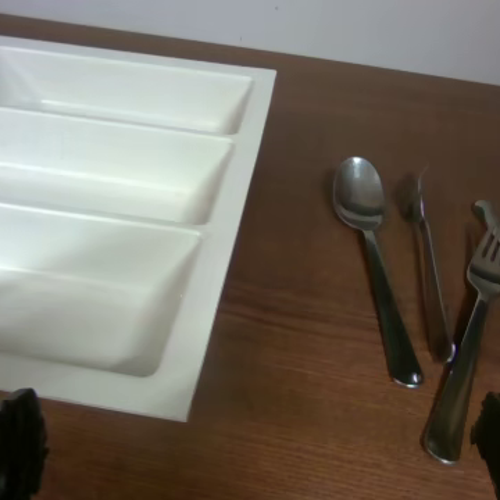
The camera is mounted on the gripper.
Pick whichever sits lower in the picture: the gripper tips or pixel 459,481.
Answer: Pixel 459,481
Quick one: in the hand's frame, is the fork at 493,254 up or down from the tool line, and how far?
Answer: Down 7.3 centimeters
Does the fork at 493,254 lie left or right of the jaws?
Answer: Right
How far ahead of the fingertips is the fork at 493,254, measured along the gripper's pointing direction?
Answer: 23.4 centimeters
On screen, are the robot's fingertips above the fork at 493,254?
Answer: No
